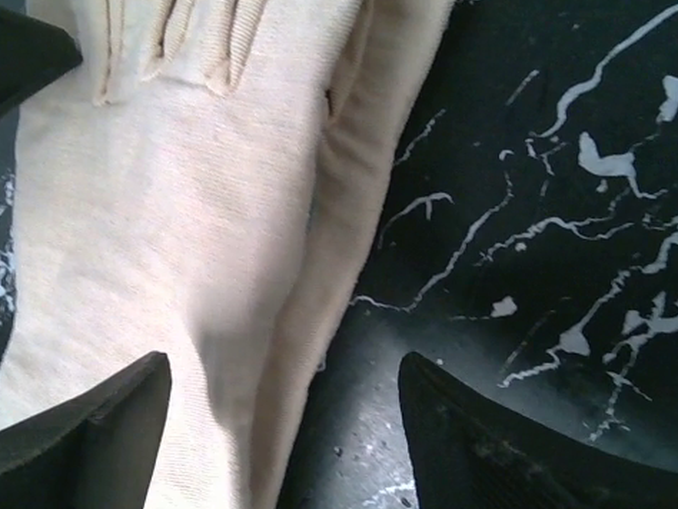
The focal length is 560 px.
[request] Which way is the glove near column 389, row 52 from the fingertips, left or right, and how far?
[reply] 0.029 meters right
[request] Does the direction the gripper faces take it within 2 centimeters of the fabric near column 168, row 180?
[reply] nope
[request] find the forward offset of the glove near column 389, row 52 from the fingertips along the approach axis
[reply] 0.073 meters
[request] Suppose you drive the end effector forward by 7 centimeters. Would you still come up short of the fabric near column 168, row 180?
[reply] nope
